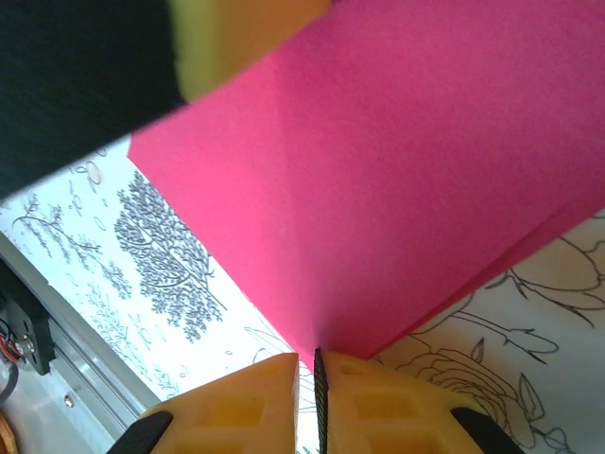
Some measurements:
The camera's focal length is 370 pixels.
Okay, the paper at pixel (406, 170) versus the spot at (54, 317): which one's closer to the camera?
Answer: the paper at pixel (406, 170)
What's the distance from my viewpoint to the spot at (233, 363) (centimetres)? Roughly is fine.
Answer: 13 cm
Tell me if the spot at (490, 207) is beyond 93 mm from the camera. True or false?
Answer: false
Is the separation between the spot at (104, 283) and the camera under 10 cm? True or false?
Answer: false
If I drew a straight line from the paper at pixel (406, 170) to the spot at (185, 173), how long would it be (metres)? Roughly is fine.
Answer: 0.07 m
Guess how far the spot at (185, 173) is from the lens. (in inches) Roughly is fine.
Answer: 4 in
